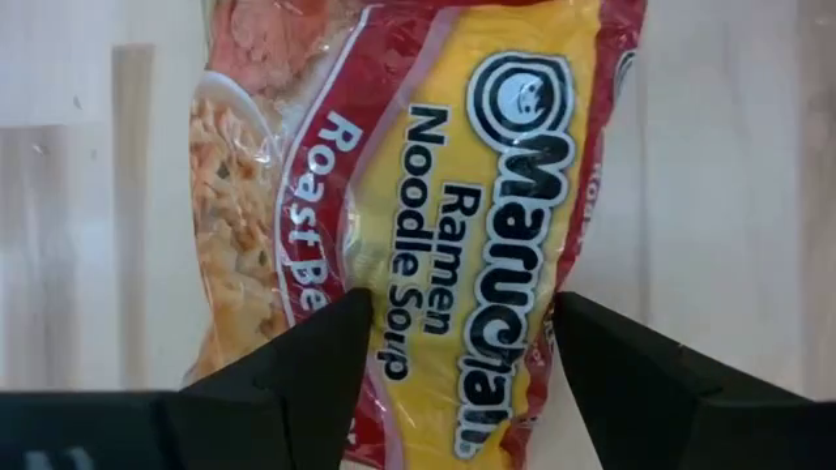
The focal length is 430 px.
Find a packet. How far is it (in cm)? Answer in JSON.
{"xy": [399, 118], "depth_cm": 9.2}
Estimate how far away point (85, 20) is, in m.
0.140
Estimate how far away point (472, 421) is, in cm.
9.9
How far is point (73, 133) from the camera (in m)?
0.141
